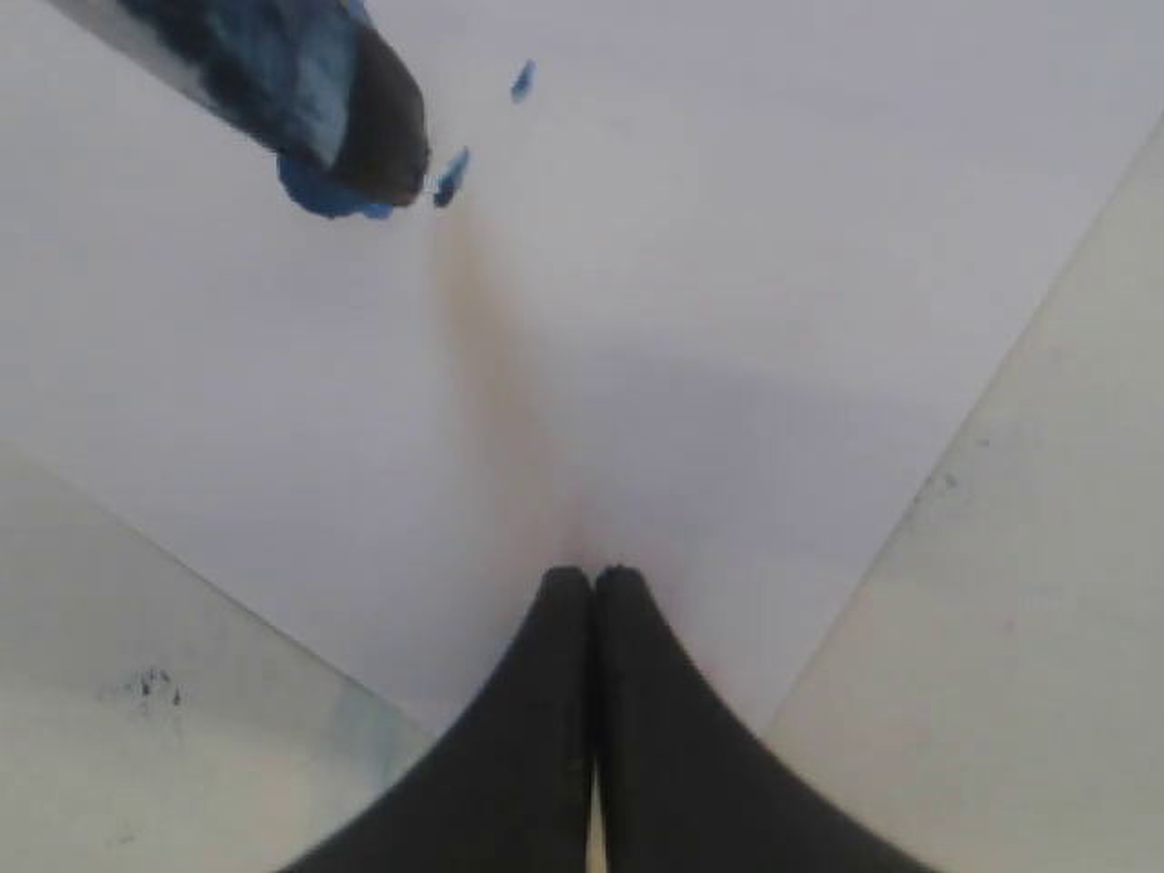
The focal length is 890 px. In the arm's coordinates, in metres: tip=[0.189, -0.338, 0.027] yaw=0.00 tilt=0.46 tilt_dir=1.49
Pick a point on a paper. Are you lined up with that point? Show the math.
Paper: at (730, 273)
Going straight down, the gripper lands at: (587, 622)
Offset right in the picture ≈ 0.022 m
Offset up in the picture ≈ 0.052 m
Picture right, in the arm's axes = (cos(yaw), sin(yaw)) = (cos(0.00), sin(0.00)) = (1.000, 0.000)
Picture up, in the arm's axes = (-sin(yaw), cos(yaw)) = (0.000, 1.000)
Move = offset right · picture right + offset up · picture up = 0.022 · (1.000, 0.000) + 0.052 · (0.000, 1.000) = (0.022, 0.052) m
Goal = tip + move = (0.189, -0.338) + (0.022, 0.052) = (0.211, -0.286) m
Length of the move = √(0.022² + 0.052²) = 0.056 m
Lined up (within 0.02 m)? 0.056 ≥ 0.02, so no
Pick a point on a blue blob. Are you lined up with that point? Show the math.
Blue blob: at (522, 82)
Going straight down, the gripper lands at: (587, 622)
Offset right in the picture ≈ -0.010 m
Offset up in the picture ≈ 0.081 m
Picture right, in the arm's axes = (cos(yaw), sin(yaw)) = (cos(0.00), sin(0.00)) = (1.000, 0.000)
Picture up, in the arm's axes = (-sin(yaw), cos(yaw)) = (0.000, 1.000)
Move = offset right · picture right + offset up · picture up = -0.010 · (1.000, 0.000) + 0.081 · (0.000, 1.000) = (-0.010, 0.081) m
Goal = tip + move = (0.189, -0.338) + (-0.010, 0.081) = (0.179, -0.257) m
Length of the move = √((-0.010)² + 0.081²) = 0.082 m
Lined up (within 0.02 m)? 0.082 ≥ 0.02, so no
